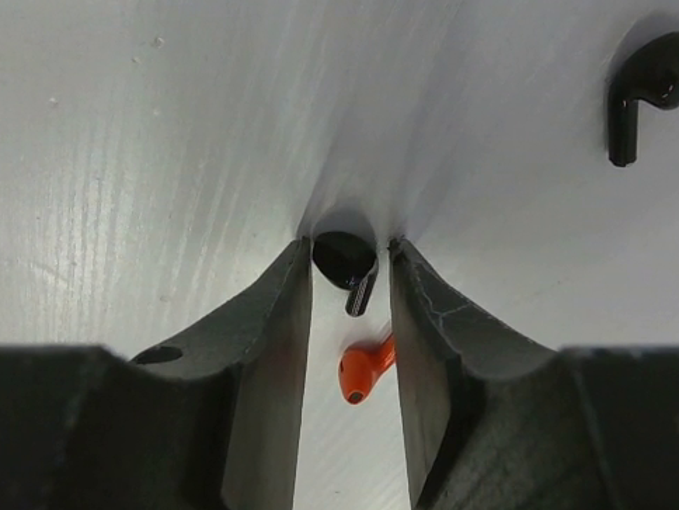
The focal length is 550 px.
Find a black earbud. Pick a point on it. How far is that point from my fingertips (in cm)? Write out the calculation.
Where the fingertips would meet: at (350, 249), depth ~ 14.9 cm
Black earbud: at (664, 69), depth ~ 10.9 cm
Ahead = object depth - fingertip depth = 10.9 - 14.9 = -4.0 cm
Right of the fingertips ~ 6.4 cm
Down from the fingertips ~ -4.0 cm
Straight-line distance = sqrt(ahead**2 + right**2 + down**2) = sqrt((-4.0)**2 + 6.4**2 + (-4.0)**2) = 8.5 cm
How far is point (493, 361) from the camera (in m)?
0.070
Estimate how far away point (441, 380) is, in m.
0.065
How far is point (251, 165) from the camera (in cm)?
13.2
